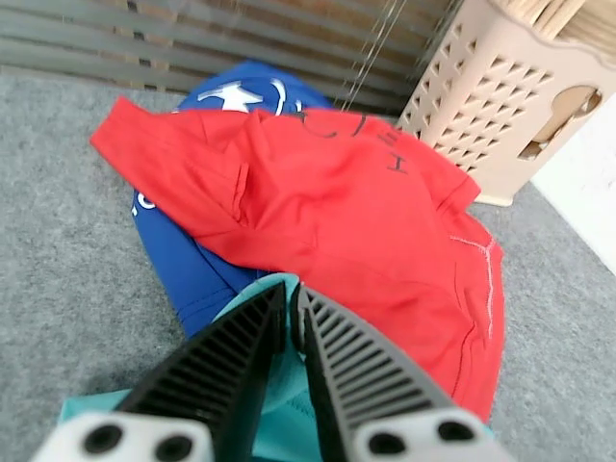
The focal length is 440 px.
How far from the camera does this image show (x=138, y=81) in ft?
1.256

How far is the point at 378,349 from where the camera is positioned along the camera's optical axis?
0.322 feet

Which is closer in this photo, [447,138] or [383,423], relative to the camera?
[383,423]

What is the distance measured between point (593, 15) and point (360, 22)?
20.5cm

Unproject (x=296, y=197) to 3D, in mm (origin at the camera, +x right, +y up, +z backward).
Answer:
(-2, 17, -259)

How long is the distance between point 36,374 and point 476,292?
0.269 meters

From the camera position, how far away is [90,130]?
0.292m

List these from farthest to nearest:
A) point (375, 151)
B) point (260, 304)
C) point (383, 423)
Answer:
point (375, 151) > point (260, 304) > point (383, 423)

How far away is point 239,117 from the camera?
28.9cm

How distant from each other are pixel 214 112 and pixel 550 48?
0.253m

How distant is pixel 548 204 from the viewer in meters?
0.486

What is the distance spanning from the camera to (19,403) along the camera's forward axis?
178 mm

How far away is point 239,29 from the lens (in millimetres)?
392

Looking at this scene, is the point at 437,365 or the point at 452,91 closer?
the point at 437,365

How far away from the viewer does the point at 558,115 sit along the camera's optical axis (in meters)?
0.388

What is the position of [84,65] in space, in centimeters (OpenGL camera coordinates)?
(-17.6, 13.1, -35.6)

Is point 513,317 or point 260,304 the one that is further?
point 513,317

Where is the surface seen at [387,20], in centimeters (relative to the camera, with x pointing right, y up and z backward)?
(9.1, 21.6, -45.9)

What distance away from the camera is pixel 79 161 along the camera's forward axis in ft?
0.885

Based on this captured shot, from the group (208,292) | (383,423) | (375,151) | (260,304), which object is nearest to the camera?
(383,423)

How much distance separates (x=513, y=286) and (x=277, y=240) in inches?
9.09

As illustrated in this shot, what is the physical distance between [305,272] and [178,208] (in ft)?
0.260

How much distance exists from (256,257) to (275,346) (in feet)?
0.380
